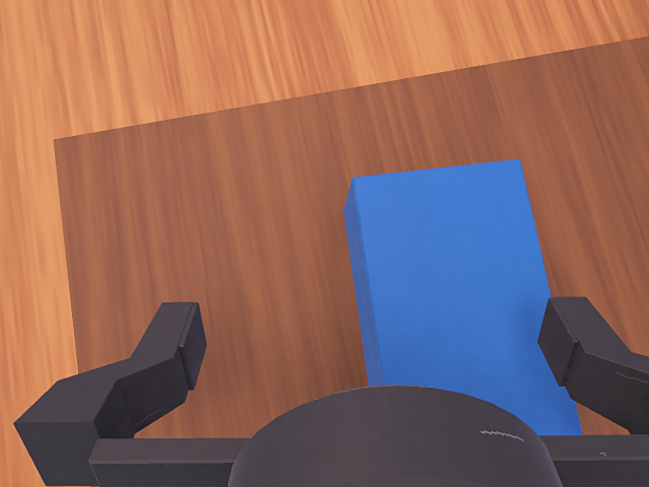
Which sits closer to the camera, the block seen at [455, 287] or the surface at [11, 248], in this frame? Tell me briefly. The block seen at [455, 287], it seems.
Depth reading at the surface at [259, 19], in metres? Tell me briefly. Its depth is about 0.251 m.
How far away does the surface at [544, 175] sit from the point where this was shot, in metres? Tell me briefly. Approximately 0.238 m.
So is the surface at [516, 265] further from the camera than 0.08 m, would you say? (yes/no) yes
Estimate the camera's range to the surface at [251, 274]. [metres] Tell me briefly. About 0.222 m from the camera.
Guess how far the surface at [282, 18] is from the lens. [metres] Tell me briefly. I'd estimate 0.252 m.
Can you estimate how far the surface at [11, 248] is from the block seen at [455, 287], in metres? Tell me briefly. Approximately 0.184 m.
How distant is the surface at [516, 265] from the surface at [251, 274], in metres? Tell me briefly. Roughly 0.106 m in a straight line.
